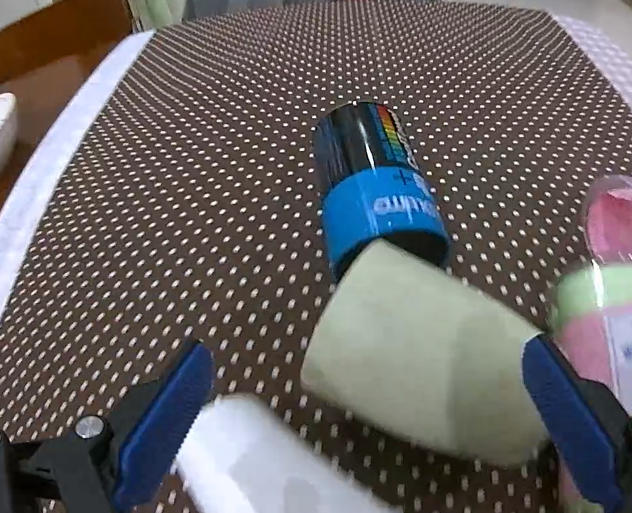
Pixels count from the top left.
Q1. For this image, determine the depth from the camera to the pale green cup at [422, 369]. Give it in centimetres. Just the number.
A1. 14

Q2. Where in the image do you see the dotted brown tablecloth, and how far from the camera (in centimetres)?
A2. [205, 199], 30 centimetres

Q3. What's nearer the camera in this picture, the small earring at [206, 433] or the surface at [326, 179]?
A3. Not in frame.

